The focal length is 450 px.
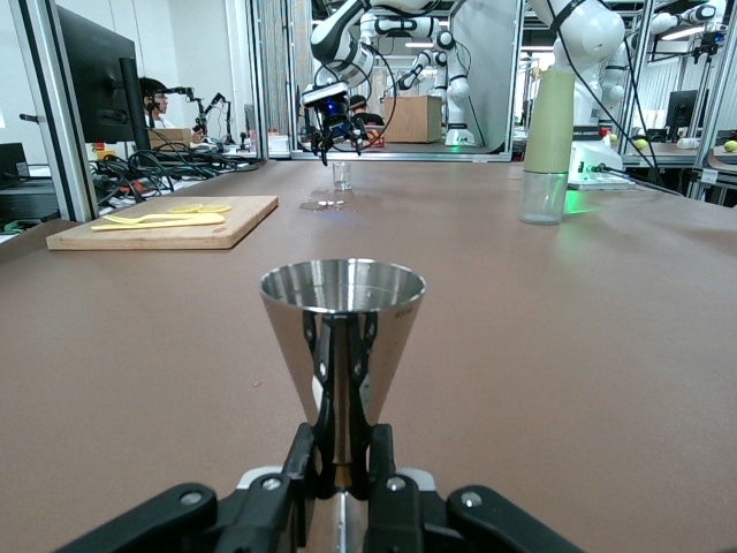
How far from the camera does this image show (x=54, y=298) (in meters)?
0.42

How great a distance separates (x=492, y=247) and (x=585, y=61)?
0.74 metres

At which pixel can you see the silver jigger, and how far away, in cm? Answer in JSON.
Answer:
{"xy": [342, 334], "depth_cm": 11.6}

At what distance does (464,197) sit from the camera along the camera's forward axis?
98.9 cm

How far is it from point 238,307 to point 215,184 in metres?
0.90

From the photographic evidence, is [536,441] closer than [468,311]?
Yes

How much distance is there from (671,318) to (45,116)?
820 millimetres

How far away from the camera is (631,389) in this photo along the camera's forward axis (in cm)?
27.7

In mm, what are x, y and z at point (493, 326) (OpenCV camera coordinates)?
(99, 37, 365)

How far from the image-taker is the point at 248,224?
66.9cm

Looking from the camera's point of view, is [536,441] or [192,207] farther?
[192,207]

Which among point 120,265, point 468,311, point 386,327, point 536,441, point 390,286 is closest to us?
point 386,327

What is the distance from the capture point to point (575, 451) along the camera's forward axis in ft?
0.74

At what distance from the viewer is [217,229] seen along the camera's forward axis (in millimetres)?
611

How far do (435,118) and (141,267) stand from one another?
3.20 m

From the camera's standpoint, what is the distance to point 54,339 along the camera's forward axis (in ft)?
1.12

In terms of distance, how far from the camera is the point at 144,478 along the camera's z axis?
20.7cm

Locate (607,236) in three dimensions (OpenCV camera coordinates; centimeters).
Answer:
(34.6, -6.6, 65.3)
